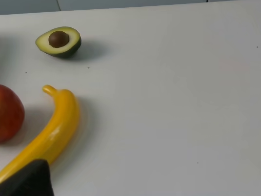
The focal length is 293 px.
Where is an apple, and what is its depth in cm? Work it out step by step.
Pixel: (10, 114)
Endpoints: (12, 90), (12, 137)
Span in the image = 137 − 90 = 47 px
Real span ≈ 6.9 cm
Distance = focal length × real span / span in the image = 293 × 6.9 / 47 = 43.0 cm
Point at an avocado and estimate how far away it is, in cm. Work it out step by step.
Pixel: (59, 41)
Endpoints: (39, 36), (80, 46)
Span in the image = √((80 − 39)² + (46 − 36)²) = 42 px
Real span ≈ 8.1 cm
Distance = focal length × real span / span in the image = 293 × 8.1 / 42 = 56.5 cm
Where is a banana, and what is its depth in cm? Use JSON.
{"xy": [54, 128], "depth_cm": 41.2}
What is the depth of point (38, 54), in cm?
57.1
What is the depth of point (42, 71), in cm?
53.7
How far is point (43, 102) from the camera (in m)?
0.489
